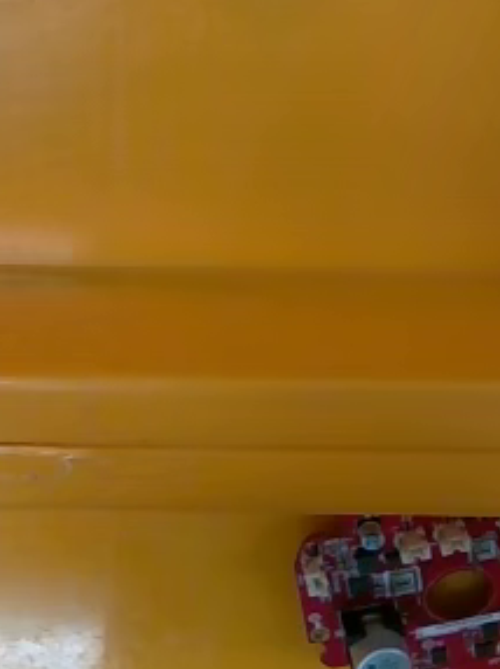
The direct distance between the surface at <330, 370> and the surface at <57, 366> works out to 5.6 cm.
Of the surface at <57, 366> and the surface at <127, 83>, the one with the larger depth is the surface at <127, 83>.
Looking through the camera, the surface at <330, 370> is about 19.2 cm away.
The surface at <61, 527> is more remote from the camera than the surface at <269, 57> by 3.7 cm.
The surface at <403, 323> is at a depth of 21.9 cm.
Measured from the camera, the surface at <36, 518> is 26.1 cm away.
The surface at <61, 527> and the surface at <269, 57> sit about 14.2 cm from each other.
